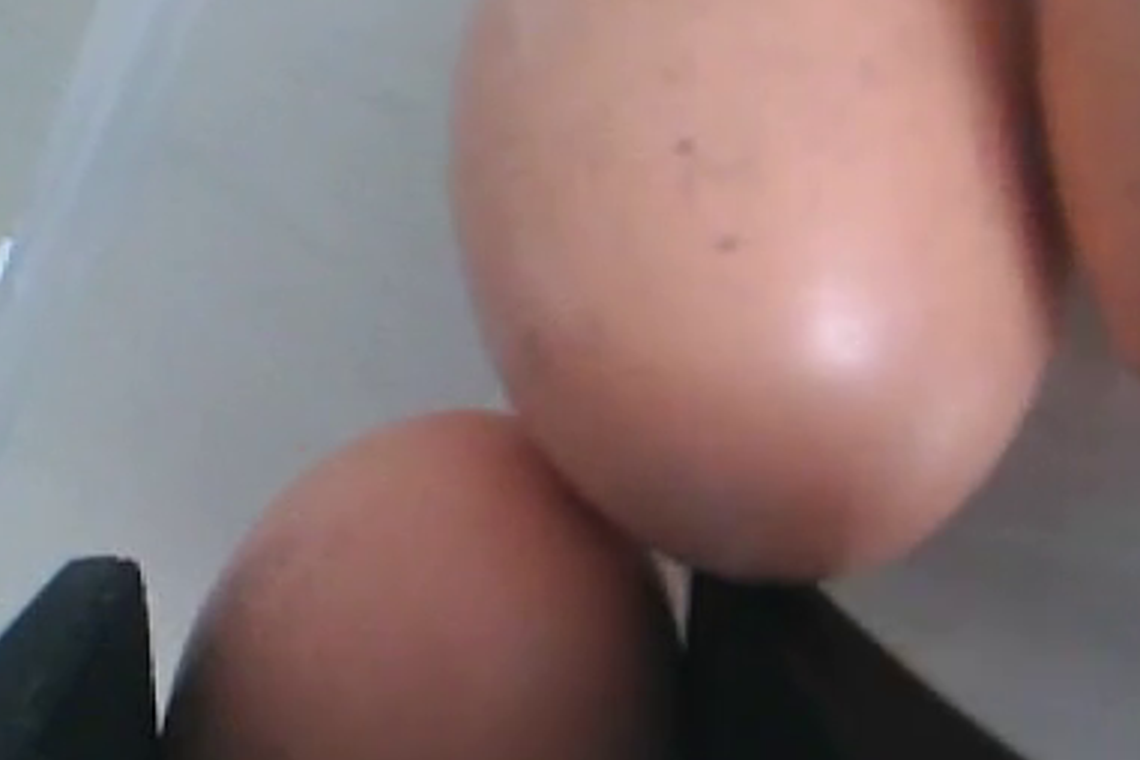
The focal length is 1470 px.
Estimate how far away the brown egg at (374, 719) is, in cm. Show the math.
Real size ≈ 3.7 cm
Opposite edges: (169, 719), (677, 719)
Apparent size = 677 - 169 = 508 px
Distance = focal length * real size / apparent size = 1470 * 3.7 / 508 = 10.7 cm
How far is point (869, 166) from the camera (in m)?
0.089
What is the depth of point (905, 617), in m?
0.128
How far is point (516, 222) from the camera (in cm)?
10.0
